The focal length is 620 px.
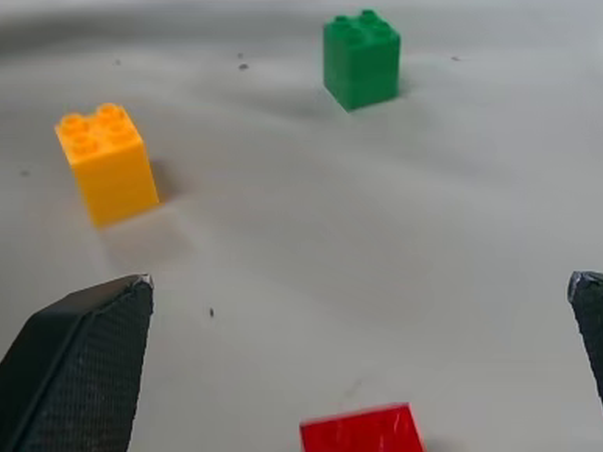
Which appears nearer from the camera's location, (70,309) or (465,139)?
(70,309)

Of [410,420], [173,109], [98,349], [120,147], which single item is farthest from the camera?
[173,109]

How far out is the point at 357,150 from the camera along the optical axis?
0.973ft

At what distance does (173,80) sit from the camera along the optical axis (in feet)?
1.12

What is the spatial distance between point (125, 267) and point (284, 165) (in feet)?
0.29

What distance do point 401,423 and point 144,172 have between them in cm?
15.2

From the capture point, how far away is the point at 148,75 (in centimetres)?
34.5

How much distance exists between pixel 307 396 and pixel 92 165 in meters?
0.12

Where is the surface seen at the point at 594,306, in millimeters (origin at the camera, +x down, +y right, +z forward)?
(12, 45, 93)

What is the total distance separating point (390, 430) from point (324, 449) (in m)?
0.02

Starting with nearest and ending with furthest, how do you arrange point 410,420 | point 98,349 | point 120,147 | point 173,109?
point 98,349 < point 410,420 < point 120,147 < point 173,109

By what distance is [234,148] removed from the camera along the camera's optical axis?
30.0cm

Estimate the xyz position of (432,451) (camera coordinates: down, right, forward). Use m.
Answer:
(0.068, 0.040, 0.187)

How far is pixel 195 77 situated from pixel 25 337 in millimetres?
289

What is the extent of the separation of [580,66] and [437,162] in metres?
0.13

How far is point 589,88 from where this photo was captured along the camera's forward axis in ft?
1.09

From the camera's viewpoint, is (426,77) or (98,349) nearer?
(98,349)

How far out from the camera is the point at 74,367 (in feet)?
0.23

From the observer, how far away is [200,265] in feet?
0.81

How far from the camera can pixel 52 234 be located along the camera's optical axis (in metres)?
0.26

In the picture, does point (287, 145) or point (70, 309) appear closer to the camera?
point (70, 309)

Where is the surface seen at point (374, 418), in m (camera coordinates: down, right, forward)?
(0.052, 0.020, 0.169)

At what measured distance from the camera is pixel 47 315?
7.6cm
